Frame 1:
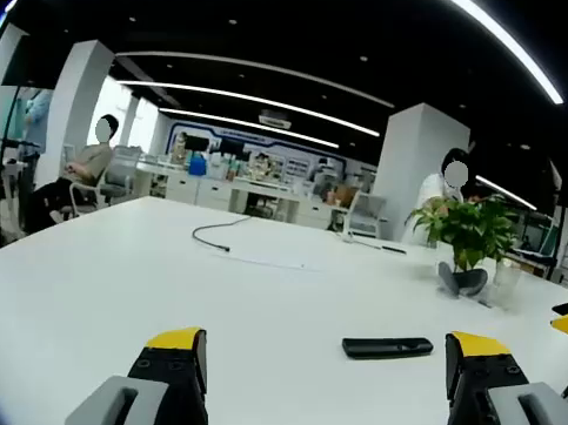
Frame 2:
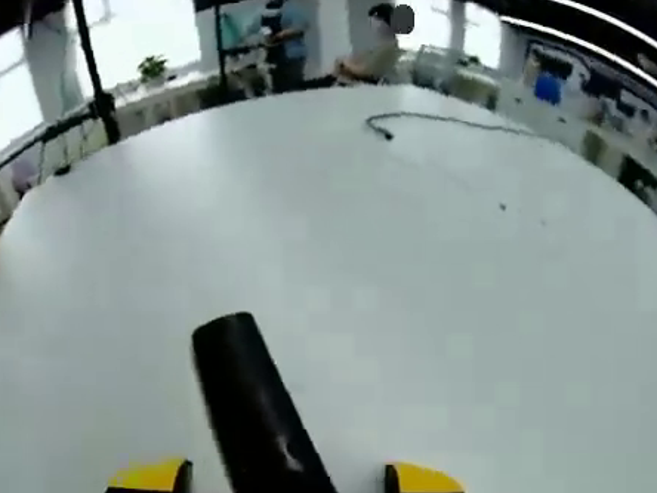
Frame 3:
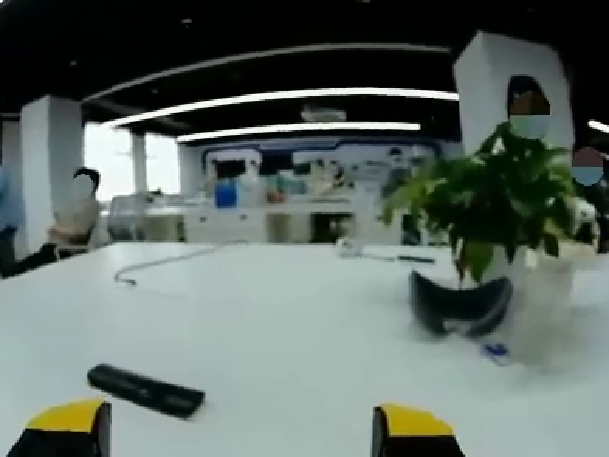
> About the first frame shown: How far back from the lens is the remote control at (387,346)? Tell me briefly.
0.30 metres, roughly.
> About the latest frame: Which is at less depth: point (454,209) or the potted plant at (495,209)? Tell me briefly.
The potted plant at (495,209) is closer.
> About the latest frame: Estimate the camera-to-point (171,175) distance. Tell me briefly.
Depth: 4.75 metres.
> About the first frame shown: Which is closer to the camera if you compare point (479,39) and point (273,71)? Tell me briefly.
Point (479,39), I think.
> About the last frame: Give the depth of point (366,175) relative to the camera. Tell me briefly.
It's about 4.44 metres away.
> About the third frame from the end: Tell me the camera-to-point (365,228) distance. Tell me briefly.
It's roughly 2.80 metres from the lens.
